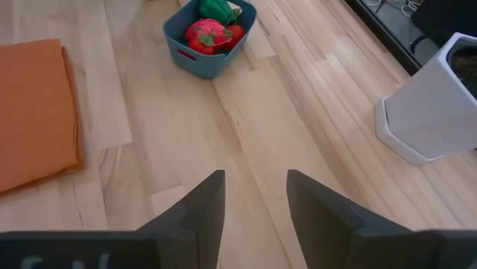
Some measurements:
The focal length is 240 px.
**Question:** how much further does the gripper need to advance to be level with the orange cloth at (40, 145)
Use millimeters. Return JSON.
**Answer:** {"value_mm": 167}

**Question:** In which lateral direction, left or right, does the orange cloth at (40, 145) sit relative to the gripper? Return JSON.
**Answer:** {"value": "left"}

